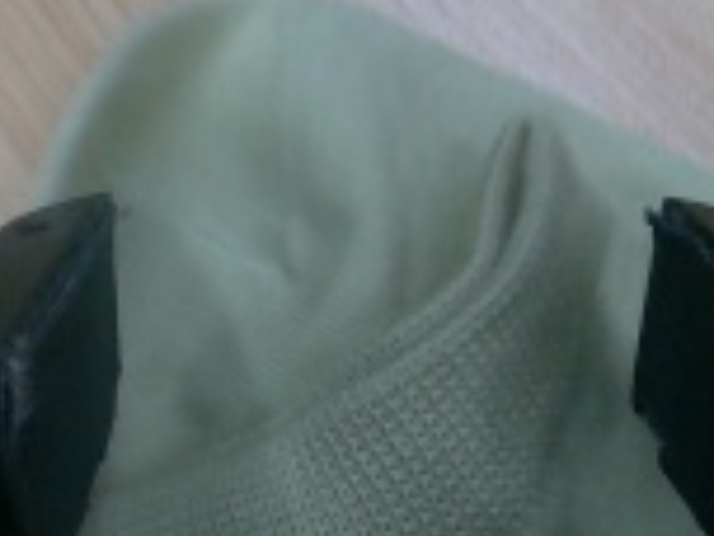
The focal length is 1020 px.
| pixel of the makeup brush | no makeup brush in this image |
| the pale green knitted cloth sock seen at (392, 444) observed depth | 8.4 centimetres |
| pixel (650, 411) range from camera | 9.2 centimetres |
